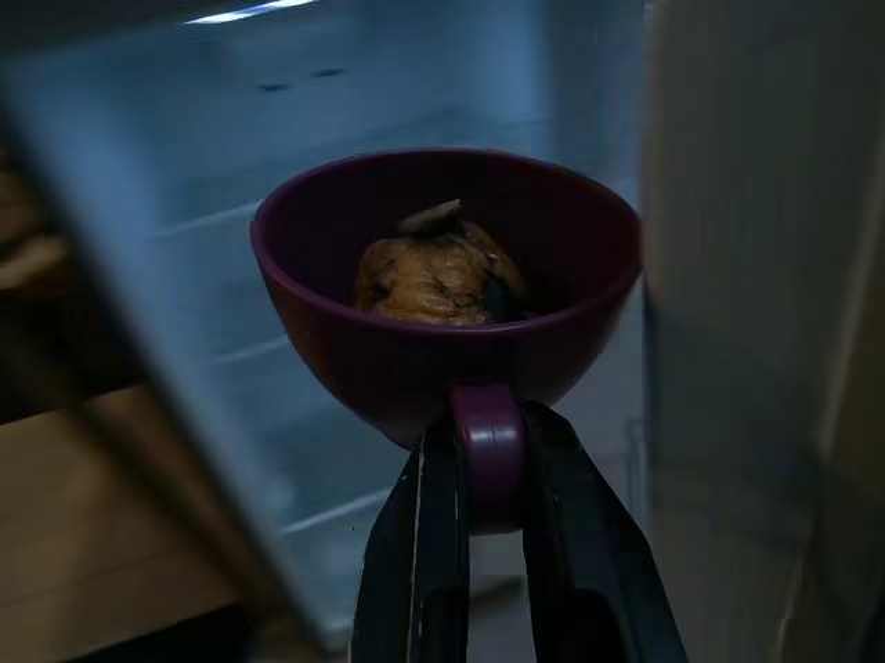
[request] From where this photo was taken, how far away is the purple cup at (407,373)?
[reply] Its depth is about 10.7cm.
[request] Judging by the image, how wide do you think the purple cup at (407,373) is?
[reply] Somewhere near 8.7cm.
